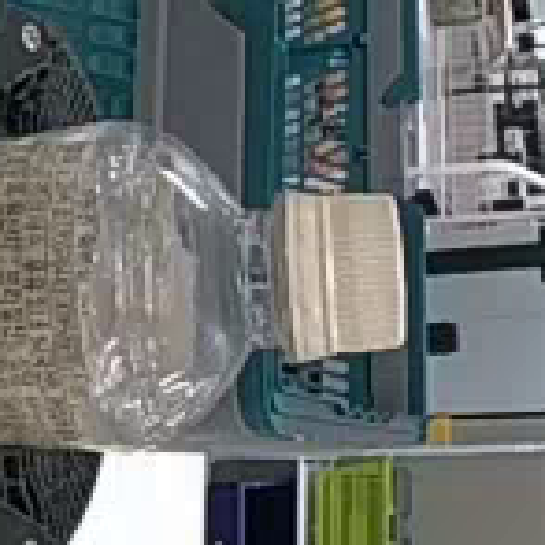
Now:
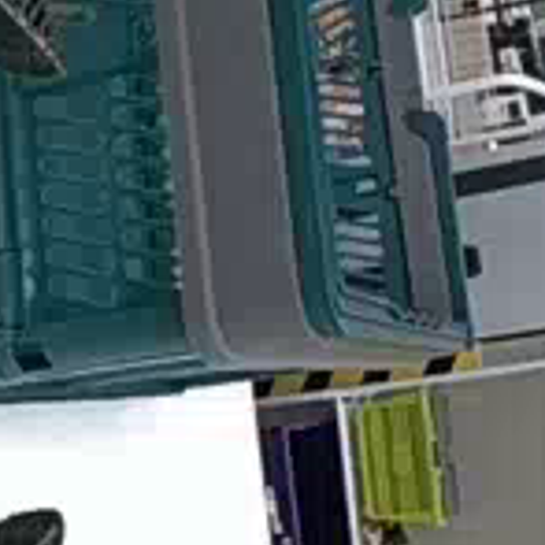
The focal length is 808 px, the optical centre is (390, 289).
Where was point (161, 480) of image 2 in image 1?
[94, 539]
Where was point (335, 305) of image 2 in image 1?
[271, 405]
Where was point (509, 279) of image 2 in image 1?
[484, 361]
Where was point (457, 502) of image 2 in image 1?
out of view
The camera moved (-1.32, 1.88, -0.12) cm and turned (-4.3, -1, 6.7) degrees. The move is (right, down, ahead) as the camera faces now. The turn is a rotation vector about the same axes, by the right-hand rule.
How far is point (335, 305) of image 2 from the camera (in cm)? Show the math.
In image 1: (271, 405)
Lens distortion: small
With the camera's turn undone = (271, 405) rotated by (4.3, 1, -6.7) degrees = (297, 356)
Disparity in y = 356 - 305 = 51 px
Pixels from centre = 356 - 289 = 67 px
Depth = (focal length * move down - pixels from centre * move ahead) / disparity = (808 * 1.88 - 67 * (-0.12)) / 51 = (1519.04 - (-8.04)) / 51 = 1527.08 / 51 = 29.9 cm
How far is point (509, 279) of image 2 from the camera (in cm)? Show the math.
In image 1: (484, 361)
Lens distortion: small
With the camera's turn undone = (484, 361) rotated by (4.3, 1, -6.7) degrees = (502, 288)
Disparity in y = 288 - 279 = 9 px, too small to triangulate
Estimated depth: about 233.8 cm
